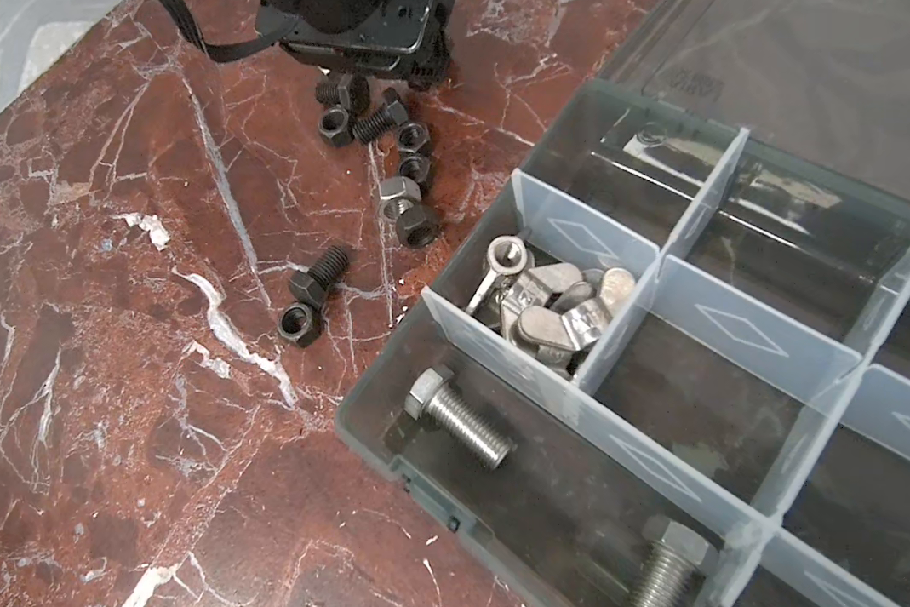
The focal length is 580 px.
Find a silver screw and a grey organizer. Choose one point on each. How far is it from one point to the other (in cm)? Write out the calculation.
Silver screw: at (432, 399), depth ≈ 26.3 cm
Grey organizer: at (772, 409), depth ≈ 24.3 cm
Gap across the image ≈ 14.3 cm
Depth gap = 26.3 - 24.3 = 2.0 cm
Total distance = √(gap across the image² + depth gap²) = √(14.3² + 2.0²) = 14.4 cm
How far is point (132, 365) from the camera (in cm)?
34.3
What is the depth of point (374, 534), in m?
0.269
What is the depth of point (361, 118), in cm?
36.4
